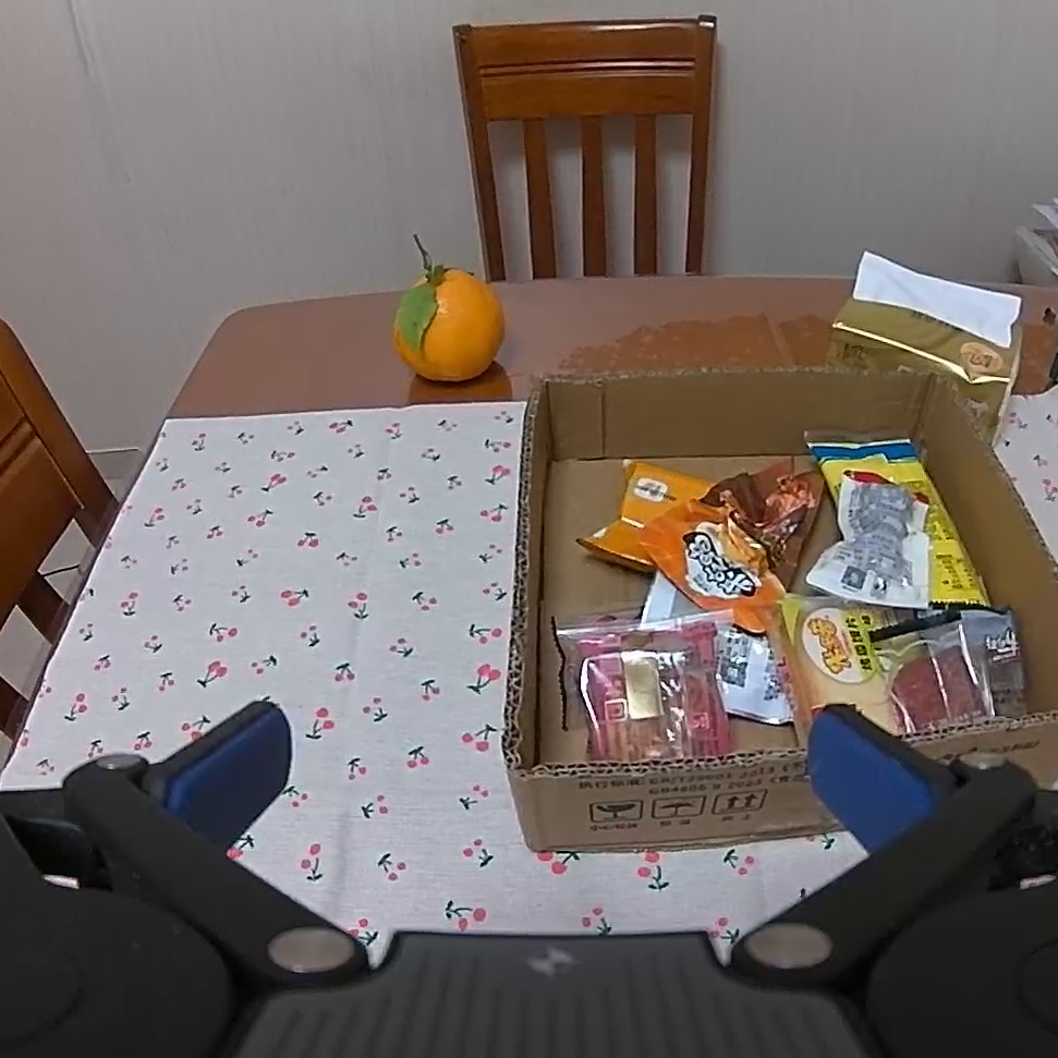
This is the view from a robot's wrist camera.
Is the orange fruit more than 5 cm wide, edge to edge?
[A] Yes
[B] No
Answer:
[A] Yes
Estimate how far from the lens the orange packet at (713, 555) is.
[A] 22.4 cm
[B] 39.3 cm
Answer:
[B] 39.3 cm
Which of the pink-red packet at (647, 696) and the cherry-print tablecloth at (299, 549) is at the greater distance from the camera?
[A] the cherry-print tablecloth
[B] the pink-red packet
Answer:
[A] the cherry-print tablecloth
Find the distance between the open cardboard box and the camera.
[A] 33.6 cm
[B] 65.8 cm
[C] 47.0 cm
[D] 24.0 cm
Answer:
[C] 47.0 cm
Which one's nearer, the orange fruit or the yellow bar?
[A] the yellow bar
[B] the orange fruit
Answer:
[A] the yellow bar
